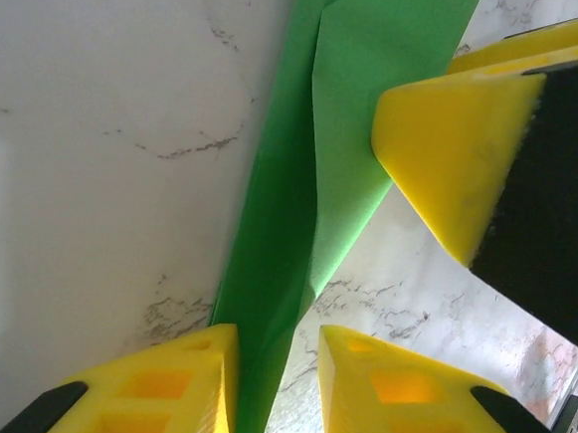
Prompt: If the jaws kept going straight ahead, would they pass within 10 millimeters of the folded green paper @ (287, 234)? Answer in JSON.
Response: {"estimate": false}

